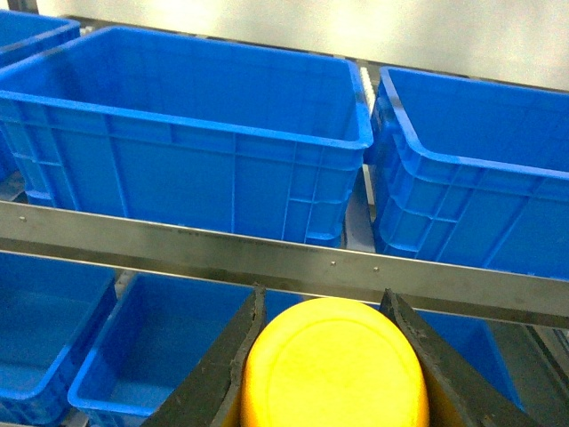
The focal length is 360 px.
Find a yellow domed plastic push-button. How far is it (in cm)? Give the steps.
Position in the image: (331, 364)
Opposite edges: (246, 362), (418, 362)
Apparent size = 418 − 246 = 172 px
Actual size ≈ 3.7 cm
Depth = focal length × actual size / apparent size = 360 × 3.7 / 172 = 7.7 cm
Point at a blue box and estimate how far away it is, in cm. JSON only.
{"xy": [437, 162], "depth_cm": 35.4}
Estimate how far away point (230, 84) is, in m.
0.607
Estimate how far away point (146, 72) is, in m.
0.605
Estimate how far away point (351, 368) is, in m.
0.071
